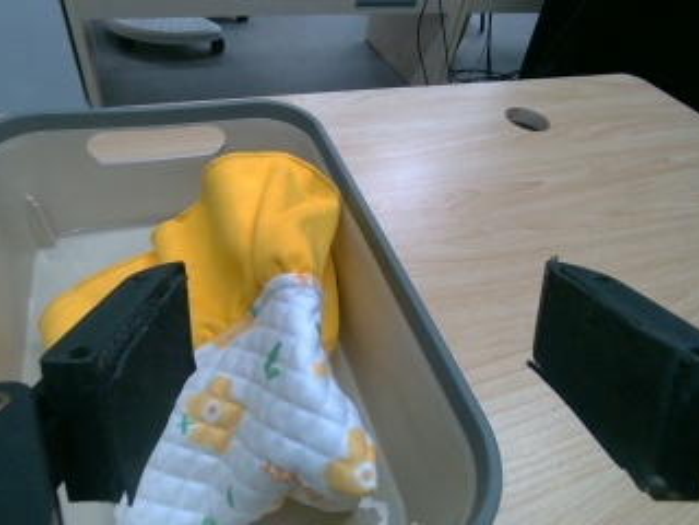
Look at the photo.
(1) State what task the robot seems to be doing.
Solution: handling fabric items in a bin
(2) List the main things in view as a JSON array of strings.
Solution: ["plastic bin", "yellow fabric", "white floral quilted fabric", "wooden table", "black gripper fingers", "cables"]
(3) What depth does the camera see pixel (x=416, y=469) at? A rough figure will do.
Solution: 213mm
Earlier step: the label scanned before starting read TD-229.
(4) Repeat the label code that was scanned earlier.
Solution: TD-229
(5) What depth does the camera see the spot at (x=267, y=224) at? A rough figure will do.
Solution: 209mm
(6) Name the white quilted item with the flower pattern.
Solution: a piece of quilted fabric, possibly an oven mitt
